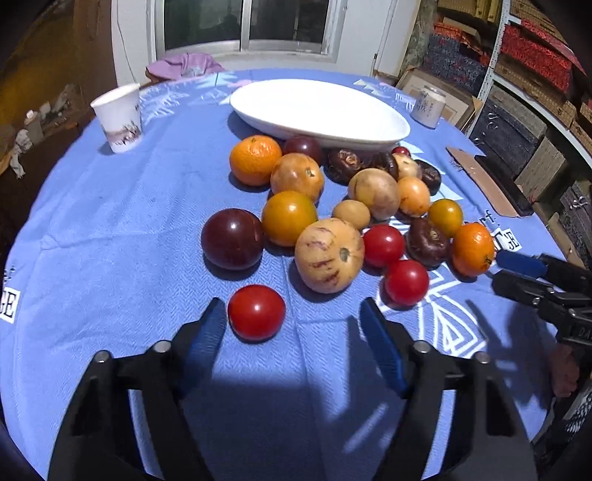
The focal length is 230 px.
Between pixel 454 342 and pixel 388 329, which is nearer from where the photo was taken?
pixel 388 329

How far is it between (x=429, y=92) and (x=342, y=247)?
460mm

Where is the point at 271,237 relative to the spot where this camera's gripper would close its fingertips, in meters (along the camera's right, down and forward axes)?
(-0.013, -0.039, 0.017)

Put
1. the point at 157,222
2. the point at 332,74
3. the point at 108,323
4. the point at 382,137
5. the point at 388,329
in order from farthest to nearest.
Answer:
the point at 332,74, the point at 382,137, the point at 157,222, the point at 108,323, the point at 388,329

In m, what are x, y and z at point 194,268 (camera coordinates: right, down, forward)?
(-0.066, 0.017, 0.142)

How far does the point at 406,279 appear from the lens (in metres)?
0.13

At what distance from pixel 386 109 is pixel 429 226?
259mm

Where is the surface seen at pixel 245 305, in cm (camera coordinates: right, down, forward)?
(-2.3, 3.0, 10.8)

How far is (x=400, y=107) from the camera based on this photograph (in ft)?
1.44

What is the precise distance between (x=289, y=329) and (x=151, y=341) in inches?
3.35

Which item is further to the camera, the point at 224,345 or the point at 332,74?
the point at 332,74

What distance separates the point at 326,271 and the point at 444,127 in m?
0.54

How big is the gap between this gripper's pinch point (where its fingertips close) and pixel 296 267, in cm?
2.9

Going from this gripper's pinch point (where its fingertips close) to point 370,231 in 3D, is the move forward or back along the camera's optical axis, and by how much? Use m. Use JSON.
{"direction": "forward", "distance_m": 0.019}

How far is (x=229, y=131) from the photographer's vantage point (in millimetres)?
260

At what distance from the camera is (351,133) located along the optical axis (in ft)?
0.90

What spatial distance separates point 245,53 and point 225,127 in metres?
1.23

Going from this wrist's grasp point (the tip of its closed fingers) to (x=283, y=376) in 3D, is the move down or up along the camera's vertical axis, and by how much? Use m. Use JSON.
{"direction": "down", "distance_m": 0.037}

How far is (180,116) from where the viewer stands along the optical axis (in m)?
0.29

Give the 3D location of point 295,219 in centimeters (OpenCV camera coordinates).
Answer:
(0.2, -1.5, 13.9)

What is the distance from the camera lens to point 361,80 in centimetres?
54.4

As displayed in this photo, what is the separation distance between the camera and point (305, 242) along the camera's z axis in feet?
0.40

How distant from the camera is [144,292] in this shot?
0.13 meters

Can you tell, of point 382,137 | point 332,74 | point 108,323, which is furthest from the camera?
point 332,74

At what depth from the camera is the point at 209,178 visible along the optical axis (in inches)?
7.87

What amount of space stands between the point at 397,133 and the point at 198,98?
36.0 cm

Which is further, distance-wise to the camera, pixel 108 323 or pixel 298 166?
pixel 298 166
